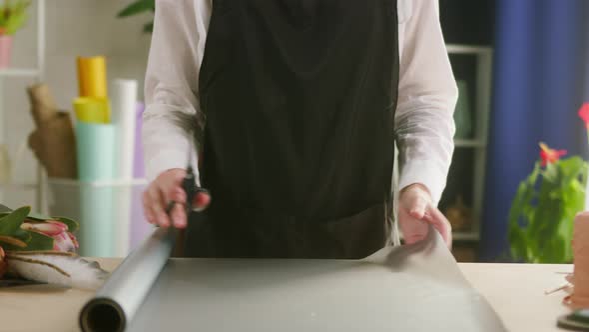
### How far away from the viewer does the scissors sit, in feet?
8 ft.

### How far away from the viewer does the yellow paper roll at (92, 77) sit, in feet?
14 ft.

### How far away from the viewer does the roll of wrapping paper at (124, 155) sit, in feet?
14 ft.

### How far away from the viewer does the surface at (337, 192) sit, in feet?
9 ft.

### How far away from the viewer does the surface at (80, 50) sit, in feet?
16 ft.

